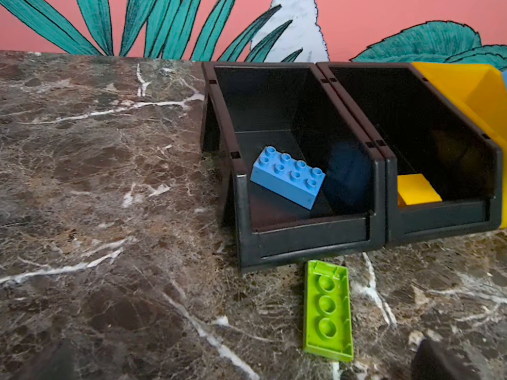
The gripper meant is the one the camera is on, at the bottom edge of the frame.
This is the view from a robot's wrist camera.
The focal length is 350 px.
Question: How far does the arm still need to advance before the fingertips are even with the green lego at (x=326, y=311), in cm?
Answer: 11.8

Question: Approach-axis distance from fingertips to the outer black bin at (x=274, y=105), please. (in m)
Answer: 0.300

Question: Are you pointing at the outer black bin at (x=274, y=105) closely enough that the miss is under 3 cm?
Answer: No

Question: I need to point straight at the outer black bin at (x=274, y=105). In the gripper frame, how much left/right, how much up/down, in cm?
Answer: right 4.3 and down 3.2

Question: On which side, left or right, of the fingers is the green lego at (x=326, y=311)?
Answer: right

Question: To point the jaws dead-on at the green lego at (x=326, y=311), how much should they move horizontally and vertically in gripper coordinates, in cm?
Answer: right 6.6 and down 11.9

